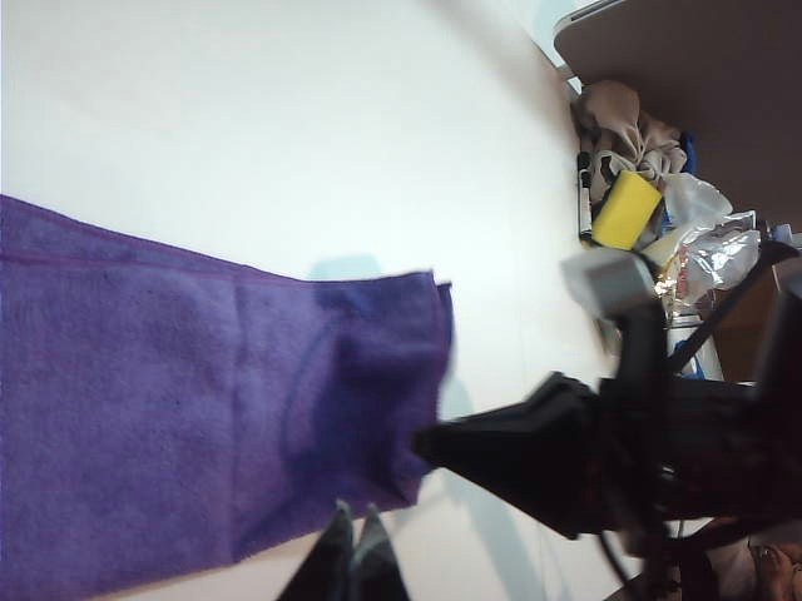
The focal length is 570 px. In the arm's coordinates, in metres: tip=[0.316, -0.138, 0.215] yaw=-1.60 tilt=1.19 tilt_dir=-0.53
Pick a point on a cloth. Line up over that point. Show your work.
Cloth: pixel (196, 401)
Spot straight below the gripper: (3, 539)
Offset right in the picture ≈ 0.065 m
Offset up in the picture ≈ 0.064 m
Picture right, in the arm's axes = (cos(yaw), sin(yaw)) = (cos(-1.60), sin(-1.60)) = (-0.029, -1.000)
Picture up, in the arm's axes = (-sin(yaw), cos(yaw)) = (1.000, -0.029)
Move = offset right × picture right + offset up × picture up = 0.065 × (-0.029, -1.000) + 0.064 × (1.000, -0.029) = (0.062, -0.067) m
New position = tip + move = (0.316, -0.138) + (0.062, -0.067) = (0.378, -0.205) m
Length of the move = √(0.062² + (-0.067)²) = 0.091 m
Lined up already (within 0.02 m)? 0.091 ≥ 0.02, so no
